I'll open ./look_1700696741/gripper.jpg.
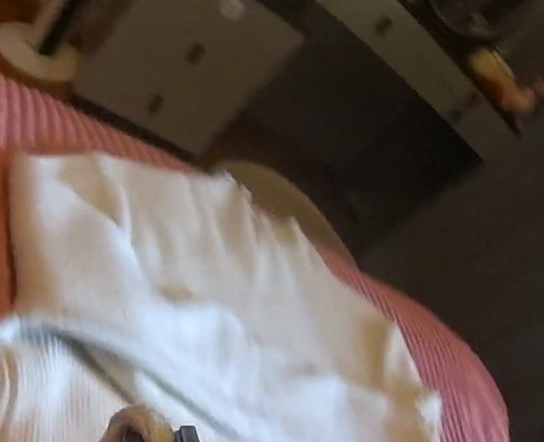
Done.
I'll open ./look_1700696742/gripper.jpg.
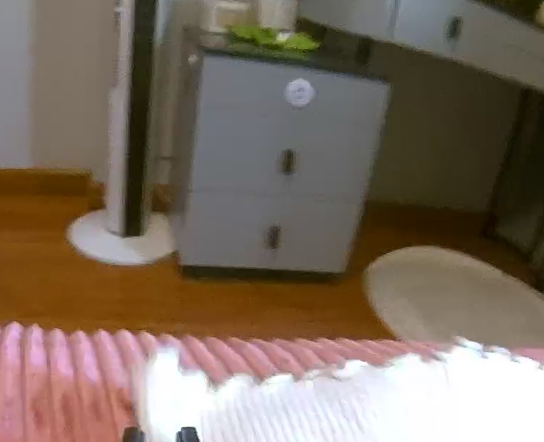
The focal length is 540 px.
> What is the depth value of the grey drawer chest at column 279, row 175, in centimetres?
115
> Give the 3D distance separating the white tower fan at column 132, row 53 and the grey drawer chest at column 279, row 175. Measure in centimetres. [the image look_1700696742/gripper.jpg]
42
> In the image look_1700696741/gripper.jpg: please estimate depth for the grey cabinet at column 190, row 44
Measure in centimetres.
128
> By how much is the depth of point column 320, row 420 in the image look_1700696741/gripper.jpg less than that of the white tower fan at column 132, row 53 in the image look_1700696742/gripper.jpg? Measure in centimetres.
74
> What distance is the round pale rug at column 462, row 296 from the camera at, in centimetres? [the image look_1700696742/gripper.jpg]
140
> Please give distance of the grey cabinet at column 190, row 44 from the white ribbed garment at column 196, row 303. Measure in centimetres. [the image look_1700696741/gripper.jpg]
105
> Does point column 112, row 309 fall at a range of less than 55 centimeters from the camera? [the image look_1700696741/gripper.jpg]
yes
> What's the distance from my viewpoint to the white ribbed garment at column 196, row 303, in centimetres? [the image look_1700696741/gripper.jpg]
37
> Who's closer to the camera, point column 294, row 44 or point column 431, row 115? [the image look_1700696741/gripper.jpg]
point column 294, row 44
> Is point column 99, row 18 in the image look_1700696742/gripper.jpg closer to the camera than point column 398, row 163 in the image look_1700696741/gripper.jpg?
yes
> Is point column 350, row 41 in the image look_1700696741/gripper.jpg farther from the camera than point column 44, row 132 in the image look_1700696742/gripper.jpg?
yes
